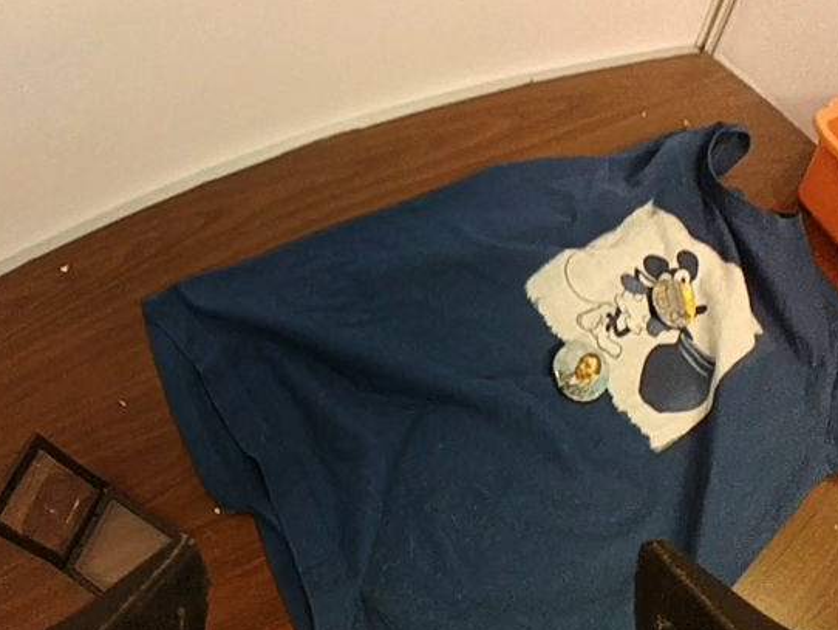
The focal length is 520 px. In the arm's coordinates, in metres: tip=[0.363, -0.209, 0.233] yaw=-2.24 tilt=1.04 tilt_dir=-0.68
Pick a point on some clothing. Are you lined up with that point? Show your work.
Clothing: at (452, 511)
Where the gripper would land if lowered straight down: (407, 609)
Error right in the image ~ 0.026 m
Error up in the image ~ 0.062 m
Image right, in the arm's axes = (cos(yaw), sin(yaw)) = (cos(-2.24), sin(-2.24)) = (-0.620, -0.784)
Image up, in the arm's axes = (-sin(yaw), cos(yaw)) = (0.784, -0.620)
Move = error right * image right + error up * image up = 0.026 * (-0.620, -0.784) + 0.062 * (0.784, -0.620) = (0.032, -0.059) m
New position = tip + move = (0.363, -0.209) + (0.032, -0.059) = (0.395, -0.268) m
Length of the move = sqrt(0.032**2 + (-0.059)**2) = 0.067 m
Lined up (within 0.02 m)? 0.067 >= 0.02, so no
